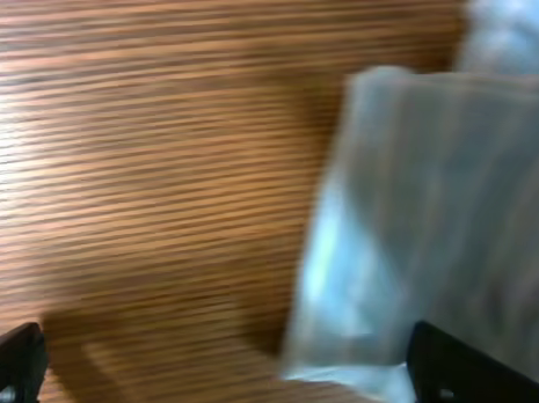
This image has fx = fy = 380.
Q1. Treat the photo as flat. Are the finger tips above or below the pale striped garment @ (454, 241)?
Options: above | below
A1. below

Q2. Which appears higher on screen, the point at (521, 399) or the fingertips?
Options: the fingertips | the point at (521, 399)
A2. the fingertips

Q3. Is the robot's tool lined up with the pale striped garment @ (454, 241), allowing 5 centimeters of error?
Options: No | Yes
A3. No

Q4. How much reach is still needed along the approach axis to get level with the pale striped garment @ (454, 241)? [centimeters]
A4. 1.9 centimeters

